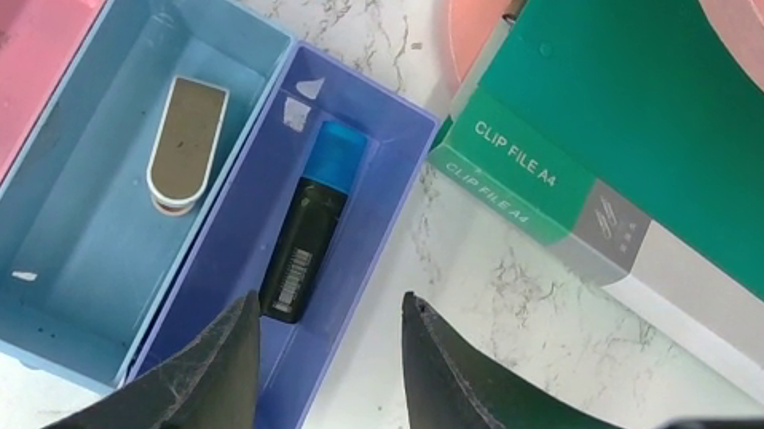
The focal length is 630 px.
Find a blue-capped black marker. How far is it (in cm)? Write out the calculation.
Location: (332, 166)
Edge pixels: (273, 318), (347, 128)
Apparent size = √((347 - 273)² + (318 - 128)²) = 204 px
Real size ≈ 10.5 cm
Depth = focal length · real size / apparent size = 630 · 10.5 / 204 = 32.4 cm
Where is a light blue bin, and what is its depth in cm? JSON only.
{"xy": [59, 283], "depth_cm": 30.6}
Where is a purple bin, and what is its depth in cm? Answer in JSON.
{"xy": [318, 88], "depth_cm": 30.7}
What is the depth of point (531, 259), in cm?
37.0
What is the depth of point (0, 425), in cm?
30.0
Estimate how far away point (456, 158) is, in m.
0.311
